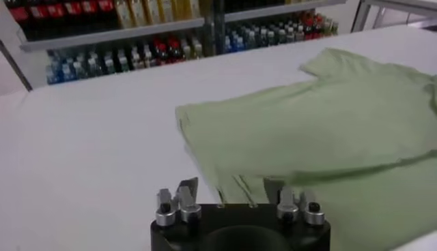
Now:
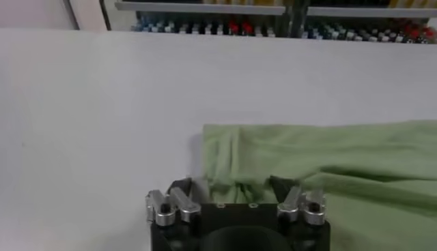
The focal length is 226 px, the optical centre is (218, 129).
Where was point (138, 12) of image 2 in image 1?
[49, 50]
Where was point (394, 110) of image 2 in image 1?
[327, 102]
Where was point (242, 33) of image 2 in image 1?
[170, 49]
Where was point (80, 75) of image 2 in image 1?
[39, 148]
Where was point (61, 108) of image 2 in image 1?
[41, 193]
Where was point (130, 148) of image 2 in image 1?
[139, 208]
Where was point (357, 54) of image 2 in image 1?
[284, 59]
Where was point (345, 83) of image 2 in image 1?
[285, 88]
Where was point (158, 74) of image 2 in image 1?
[125, 124]
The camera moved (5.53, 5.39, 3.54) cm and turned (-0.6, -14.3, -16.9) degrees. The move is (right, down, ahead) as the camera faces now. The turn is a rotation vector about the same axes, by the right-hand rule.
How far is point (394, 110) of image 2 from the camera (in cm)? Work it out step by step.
Same point in image 1: (327, 102)
Lens distortion: small
Without the rotation = (327, 102) rotated by (0.6, 14.3, 16.9) degrees = (412, 143)
Disparity in y = 143 - 110 = 33 px
Pixels from centre = 143 - 129 = 14 px
Depth = (focal length * move down - pixels from centre * move ahead) / disparity = (226 * 5.39 - 14 * 3.54) / 33 = (1218.14 - 49.56) / 33 = 1168.58 / 33 = 35.4 cm
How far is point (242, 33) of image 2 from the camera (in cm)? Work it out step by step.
Same point in image 1: (170, 49)
Lens distortion: small
Without the rotation = (170, 49) rotated by (0.6, 14.3, 16.9) degrees = (252, 45)
Disparity in y = 45 - 33 = 12 px
Pixels from centre = 45 - 129 = -84 px
Depth = (focal length * move down - pixels from centre * move ahead) / disparity = (226 * 5.39 - (-84) * 3.54) / 12 = (1218.14 - (-297.36)) / 12 = 1515.5 / 12 = 126.3 cm
